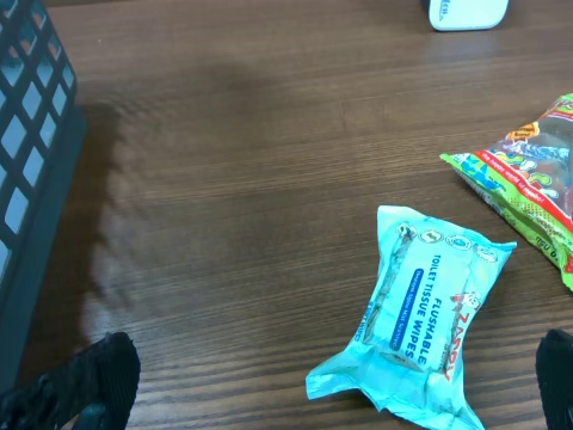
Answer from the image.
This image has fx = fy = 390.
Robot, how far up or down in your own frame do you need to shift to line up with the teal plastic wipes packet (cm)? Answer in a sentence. Offset is 6.2 cm down.
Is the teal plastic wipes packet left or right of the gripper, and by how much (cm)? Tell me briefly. From here, 2.7 cm right.
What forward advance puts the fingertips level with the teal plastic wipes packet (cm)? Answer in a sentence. It's 5.5 cm.
